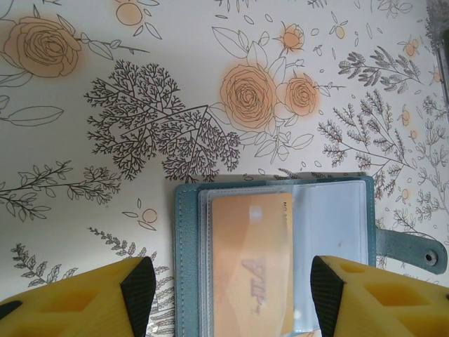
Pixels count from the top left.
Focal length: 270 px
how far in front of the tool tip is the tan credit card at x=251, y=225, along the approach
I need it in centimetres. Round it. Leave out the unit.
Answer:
6
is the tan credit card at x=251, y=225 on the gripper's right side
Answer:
Yes.
